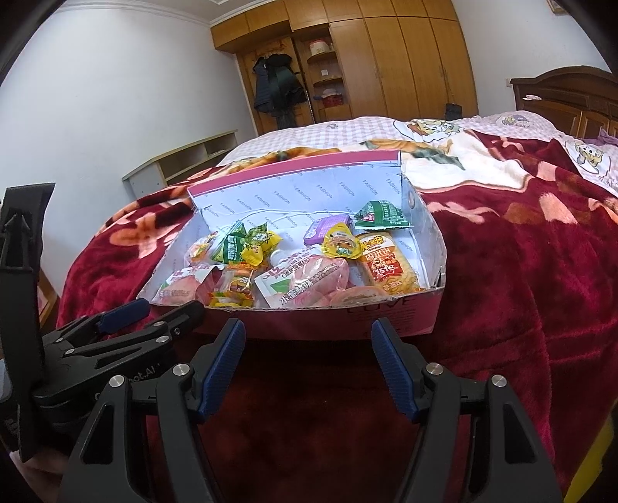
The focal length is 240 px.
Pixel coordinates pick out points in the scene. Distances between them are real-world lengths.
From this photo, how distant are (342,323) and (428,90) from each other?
117.88 inches

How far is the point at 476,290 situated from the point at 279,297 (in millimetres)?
165

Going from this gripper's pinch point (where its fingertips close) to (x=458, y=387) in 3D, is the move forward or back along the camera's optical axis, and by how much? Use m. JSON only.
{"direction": "back", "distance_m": 0.068}

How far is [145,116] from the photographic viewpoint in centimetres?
131.4

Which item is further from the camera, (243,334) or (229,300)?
(229,300)

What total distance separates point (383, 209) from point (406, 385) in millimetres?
186

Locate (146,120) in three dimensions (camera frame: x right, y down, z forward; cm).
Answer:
(-131.2, -111.4, 132.8)

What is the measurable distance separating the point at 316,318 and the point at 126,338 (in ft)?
0.385

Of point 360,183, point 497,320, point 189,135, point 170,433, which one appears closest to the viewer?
point 170,433

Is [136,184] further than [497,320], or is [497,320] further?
[136,184]

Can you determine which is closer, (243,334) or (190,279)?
(243,334)

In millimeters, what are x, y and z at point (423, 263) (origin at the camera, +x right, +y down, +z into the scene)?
(106, 3, 204)

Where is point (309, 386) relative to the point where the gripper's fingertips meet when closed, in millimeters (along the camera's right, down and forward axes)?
(-1, 60, 35)

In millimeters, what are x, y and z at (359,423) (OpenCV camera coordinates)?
(34, 110, 131)

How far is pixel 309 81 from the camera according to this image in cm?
255.9

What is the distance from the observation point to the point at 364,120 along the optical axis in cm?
88.9

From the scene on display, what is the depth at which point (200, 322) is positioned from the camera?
0.154 m

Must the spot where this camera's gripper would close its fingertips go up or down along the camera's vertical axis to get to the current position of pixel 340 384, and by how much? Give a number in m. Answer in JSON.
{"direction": "down", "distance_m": 0.056}

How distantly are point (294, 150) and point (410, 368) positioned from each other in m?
0.756

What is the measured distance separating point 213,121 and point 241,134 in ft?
1.959

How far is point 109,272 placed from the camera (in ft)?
1.033

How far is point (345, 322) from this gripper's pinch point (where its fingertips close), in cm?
3.4

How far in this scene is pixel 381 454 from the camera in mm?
106

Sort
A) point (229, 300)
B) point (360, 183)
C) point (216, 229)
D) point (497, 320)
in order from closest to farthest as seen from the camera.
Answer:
point (497, 320) → point (229, 300) → point (360, 183) → point (216, 229)

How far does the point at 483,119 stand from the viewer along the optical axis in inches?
40.52

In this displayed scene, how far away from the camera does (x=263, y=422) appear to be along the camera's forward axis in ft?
0.483

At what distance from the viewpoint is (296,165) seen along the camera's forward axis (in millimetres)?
251
